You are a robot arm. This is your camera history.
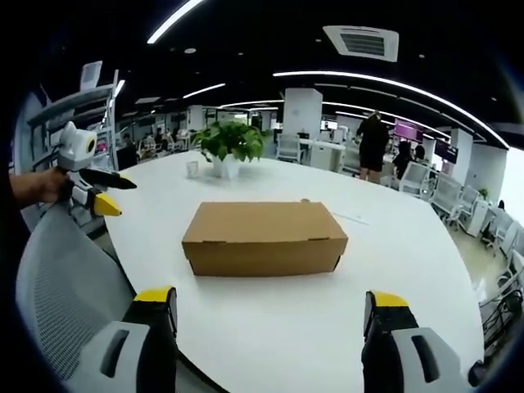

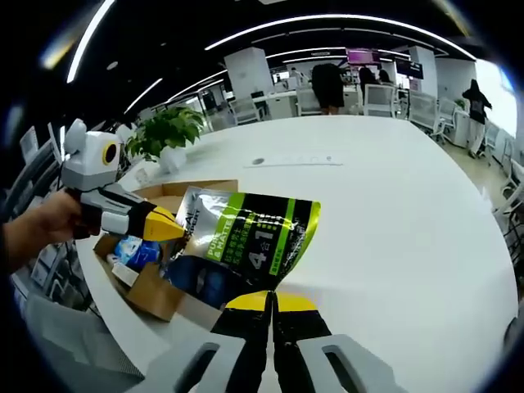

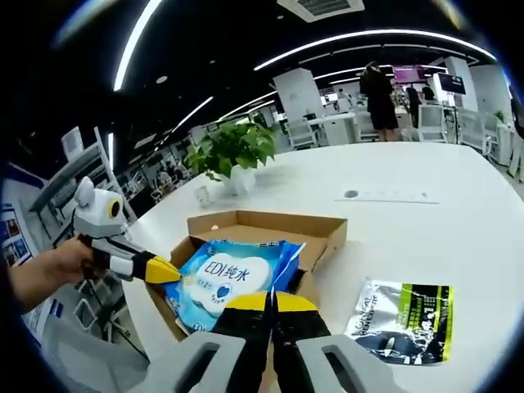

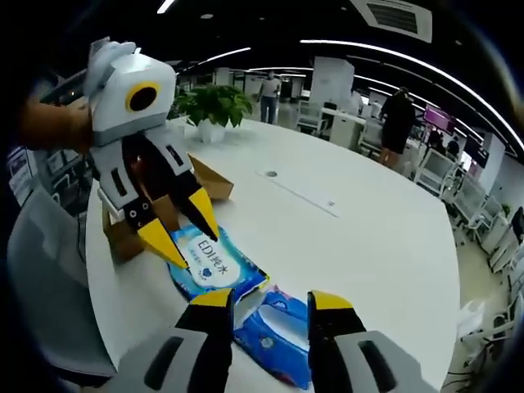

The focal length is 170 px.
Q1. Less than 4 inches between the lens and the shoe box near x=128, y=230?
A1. no

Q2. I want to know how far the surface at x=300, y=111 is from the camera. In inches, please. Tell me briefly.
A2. Close to 116.0 inches.

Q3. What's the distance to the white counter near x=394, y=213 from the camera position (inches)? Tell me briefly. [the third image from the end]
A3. Estimated at 10.0 inches.

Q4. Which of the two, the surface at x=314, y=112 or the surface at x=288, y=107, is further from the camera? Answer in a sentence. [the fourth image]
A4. The surface at x=288, y=107 is more distant.

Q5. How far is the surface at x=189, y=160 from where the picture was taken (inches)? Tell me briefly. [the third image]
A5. Roughly 25.2 inches.

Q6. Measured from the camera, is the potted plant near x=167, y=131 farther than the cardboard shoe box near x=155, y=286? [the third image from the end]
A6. yes

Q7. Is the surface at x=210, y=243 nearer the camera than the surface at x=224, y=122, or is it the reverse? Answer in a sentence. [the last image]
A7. That would be the surface at x=210, y=243.

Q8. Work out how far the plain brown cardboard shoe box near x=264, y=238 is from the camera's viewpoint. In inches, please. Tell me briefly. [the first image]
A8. Maybe 11.3 inches.

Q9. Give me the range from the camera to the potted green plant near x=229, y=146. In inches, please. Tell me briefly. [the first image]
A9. Depth: 29.5 inches.

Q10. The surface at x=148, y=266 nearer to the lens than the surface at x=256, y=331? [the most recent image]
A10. no

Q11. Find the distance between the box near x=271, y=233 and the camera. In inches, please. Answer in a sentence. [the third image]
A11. It's roughly 14.8 inches from the lens.

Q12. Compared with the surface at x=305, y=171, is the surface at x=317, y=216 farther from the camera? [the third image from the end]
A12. no

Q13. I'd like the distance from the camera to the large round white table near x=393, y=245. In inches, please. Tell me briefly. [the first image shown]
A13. Estimated at 16.1 inches.

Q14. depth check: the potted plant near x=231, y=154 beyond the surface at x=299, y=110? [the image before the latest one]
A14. no

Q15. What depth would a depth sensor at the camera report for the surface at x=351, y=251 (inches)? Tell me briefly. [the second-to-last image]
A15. Depth: 11.2 inches.

